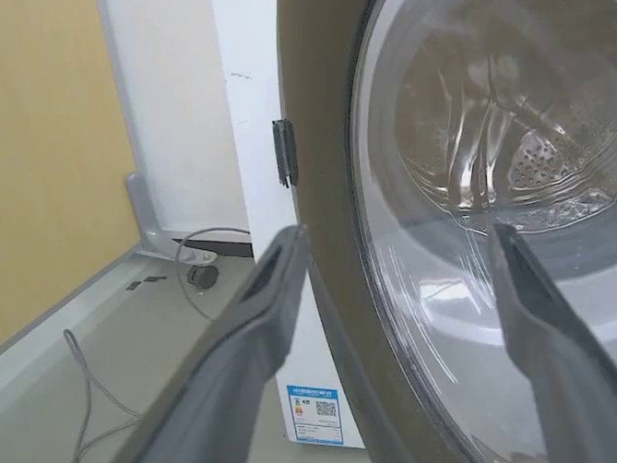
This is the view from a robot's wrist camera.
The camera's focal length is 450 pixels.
> Is pixel <77, 303> less than 200 cm out from the lens? (Y/N)
Y
> Tell me how far into the scene pixel <53, 56> sits, measured from the camera. Answer in centimeters. Roughly is fine. Answer in a sentence.
Pixel <53, 56> sits about 93 cm away.
> What's the distance from my viewpoint to pixel <240, 40>? Answer in centimeters. Roughly is fine. Answer in a sentence.
It's about 42 cm away.
> Determine the distance from pixel <44, 394> to pixel <77, 303>. Answer in centimeters. Roughly is fine. Answer in a sentence.
I get 21 cm.
> In this picture, how far from the camera is pixel <137, 199>? Answer in centimeters. Roughly is fine. Tell me briefly.
Close to 116 cm.
> distance camera pixel <155, 124>
Answer in centimeters. Roughly is fine. Answer in a sentence.
I'd say 112 cm.
> Is the gap between the camera and pixel <44, 394> smaller than 41 cm? (Y/N)
N
> What depth does the camera see pixel <91, 406> at? Answer in centimeters. Roughly is fine. Answer in a sentence.
I'd say 85 cm.
